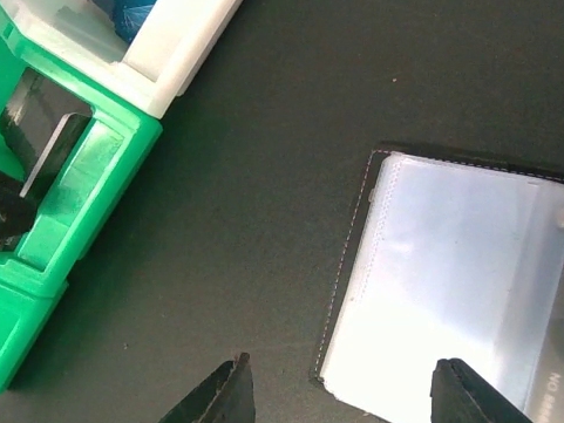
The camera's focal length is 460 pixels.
| the white tray at (195, 12) left/right of gripper | left |
